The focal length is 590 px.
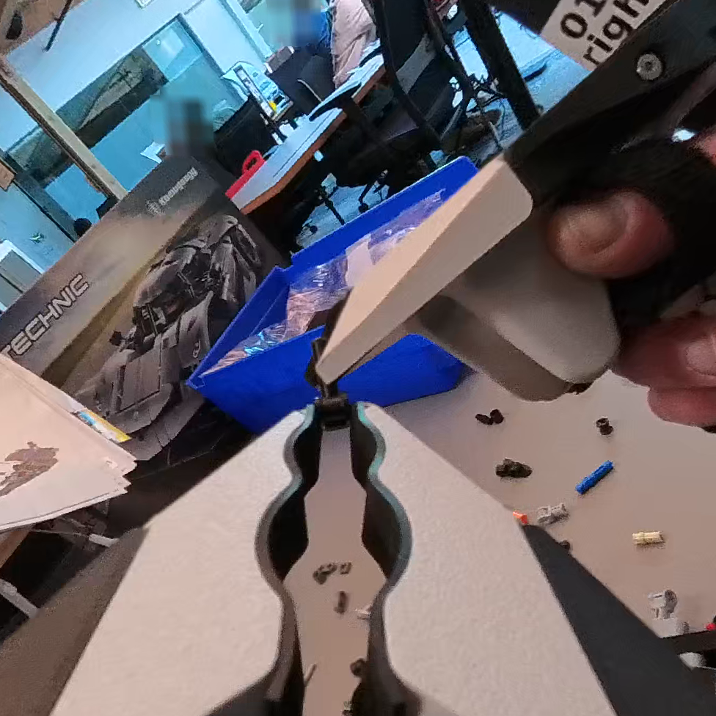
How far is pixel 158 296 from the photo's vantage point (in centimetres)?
65.3

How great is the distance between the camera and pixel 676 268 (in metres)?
0.153

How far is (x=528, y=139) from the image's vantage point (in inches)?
5.89

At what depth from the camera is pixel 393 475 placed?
0.343 feet

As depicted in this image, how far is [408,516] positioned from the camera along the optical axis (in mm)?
94

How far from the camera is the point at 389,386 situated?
51.4 centimetres

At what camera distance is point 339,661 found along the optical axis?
333mm
